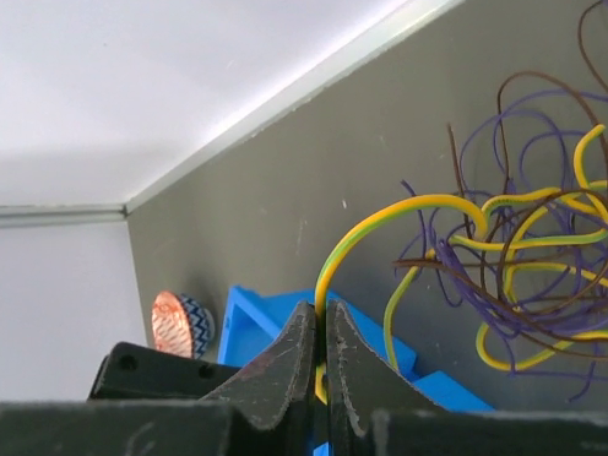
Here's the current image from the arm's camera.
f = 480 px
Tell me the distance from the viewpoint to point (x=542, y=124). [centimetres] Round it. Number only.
33
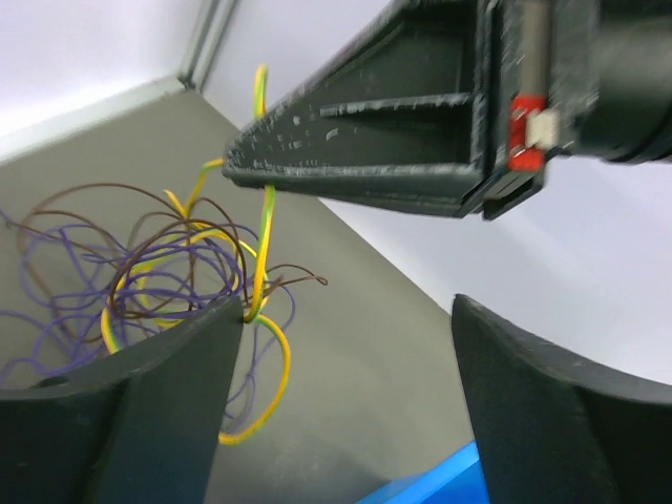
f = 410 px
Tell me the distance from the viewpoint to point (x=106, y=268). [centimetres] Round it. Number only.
34
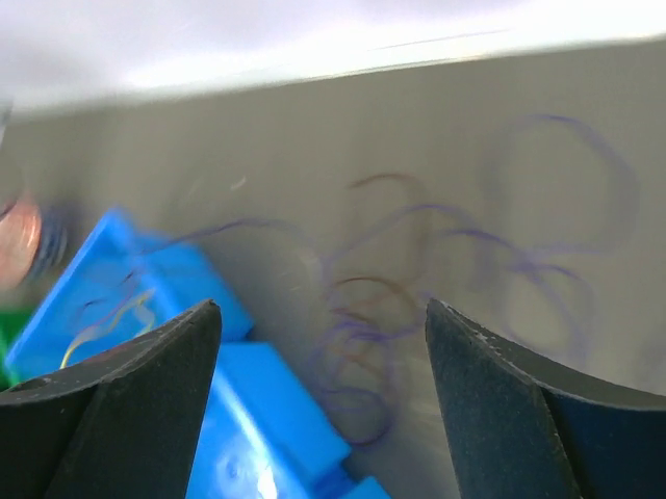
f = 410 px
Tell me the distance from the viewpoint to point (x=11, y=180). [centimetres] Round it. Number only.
68
